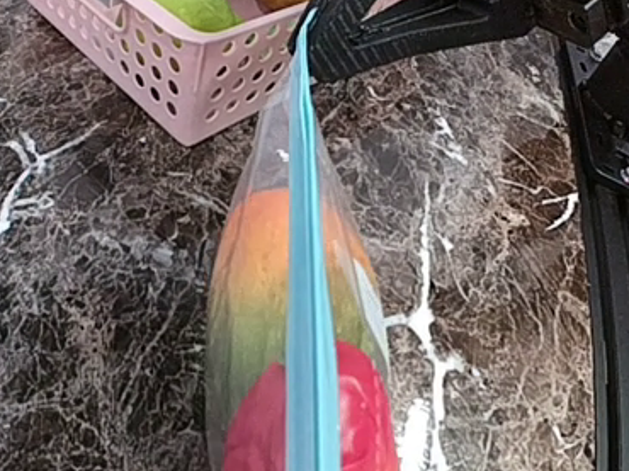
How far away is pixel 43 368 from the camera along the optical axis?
8.87 inches

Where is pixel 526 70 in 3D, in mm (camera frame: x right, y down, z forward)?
(184, -147, 477)

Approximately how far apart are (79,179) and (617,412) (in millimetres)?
322

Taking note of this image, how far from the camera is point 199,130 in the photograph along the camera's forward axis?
1.015ft

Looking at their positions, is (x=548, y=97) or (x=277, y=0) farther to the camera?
(x=548, y=97)

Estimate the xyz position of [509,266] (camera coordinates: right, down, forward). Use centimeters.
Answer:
(11.5, 1.7, 33.1)

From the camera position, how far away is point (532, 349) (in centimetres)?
30.0

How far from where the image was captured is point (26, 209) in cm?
26.8

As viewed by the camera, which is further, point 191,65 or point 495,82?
point 495,82

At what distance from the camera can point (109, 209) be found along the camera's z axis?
0.28m

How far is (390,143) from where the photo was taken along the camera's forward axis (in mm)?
365

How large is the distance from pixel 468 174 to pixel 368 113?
76 mm

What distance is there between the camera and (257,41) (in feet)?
0.93

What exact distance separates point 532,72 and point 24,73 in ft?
1.33

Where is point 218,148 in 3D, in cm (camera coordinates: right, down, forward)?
(-5.4, -4.9, 32.4)

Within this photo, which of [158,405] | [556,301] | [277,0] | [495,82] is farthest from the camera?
[495,82]

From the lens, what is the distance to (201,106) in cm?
29.1

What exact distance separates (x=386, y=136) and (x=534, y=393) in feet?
0.59

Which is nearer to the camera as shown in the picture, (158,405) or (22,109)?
(158,405)

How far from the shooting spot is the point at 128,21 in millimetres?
282

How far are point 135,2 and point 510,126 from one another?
0.931 ft

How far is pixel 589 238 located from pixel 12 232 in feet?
1.15

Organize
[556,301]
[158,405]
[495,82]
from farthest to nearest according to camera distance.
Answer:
1. [495,82]
2. [556,301]
3. [158,405]
